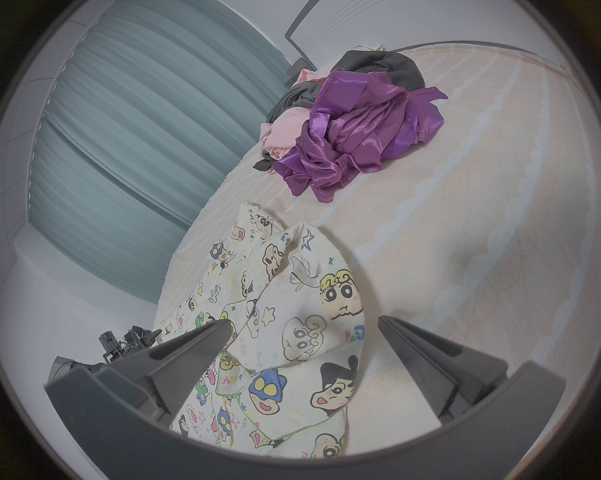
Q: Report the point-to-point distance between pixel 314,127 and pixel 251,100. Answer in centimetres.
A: approx. 138.2 cm
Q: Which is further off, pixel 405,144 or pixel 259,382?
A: pixel 405,144
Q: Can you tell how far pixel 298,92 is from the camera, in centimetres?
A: approx. 23.0 cm
